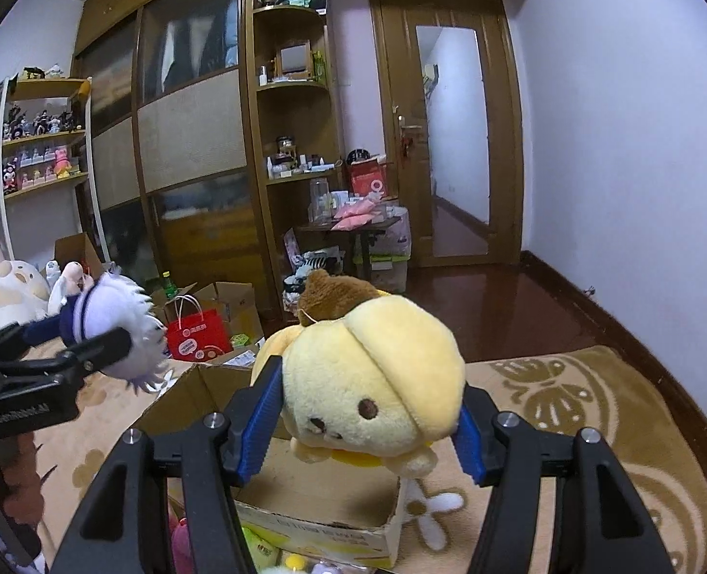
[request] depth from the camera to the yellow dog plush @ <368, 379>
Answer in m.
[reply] 0.09
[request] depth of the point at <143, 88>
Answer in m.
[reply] 1.02
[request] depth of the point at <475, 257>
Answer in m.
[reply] 1.93
